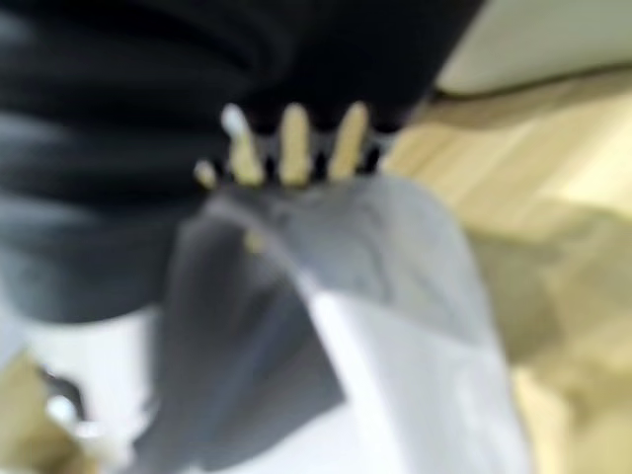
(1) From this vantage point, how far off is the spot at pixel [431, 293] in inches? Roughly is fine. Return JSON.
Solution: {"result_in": 4}
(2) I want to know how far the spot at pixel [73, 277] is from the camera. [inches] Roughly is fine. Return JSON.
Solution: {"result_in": 3}
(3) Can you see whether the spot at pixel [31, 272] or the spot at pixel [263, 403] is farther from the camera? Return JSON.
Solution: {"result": "spot at pixel [263, 403]"}
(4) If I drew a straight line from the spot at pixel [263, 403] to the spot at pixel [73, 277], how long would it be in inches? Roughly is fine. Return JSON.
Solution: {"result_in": 4}
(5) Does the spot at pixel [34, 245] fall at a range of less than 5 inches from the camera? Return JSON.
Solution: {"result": true}
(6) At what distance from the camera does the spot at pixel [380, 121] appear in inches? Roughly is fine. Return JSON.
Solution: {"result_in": 3}
